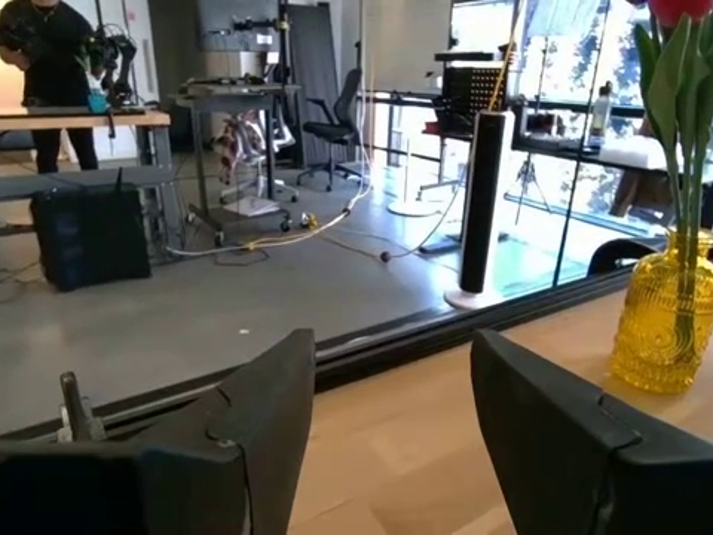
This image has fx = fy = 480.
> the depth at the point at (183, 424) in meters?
0.06 meters
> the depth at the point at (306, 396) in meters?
0.08 meters
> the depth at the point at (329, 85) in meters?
4.10 meters
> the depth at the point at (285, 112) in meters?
3.64 meters
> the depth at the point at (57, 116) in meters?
2.26 meters
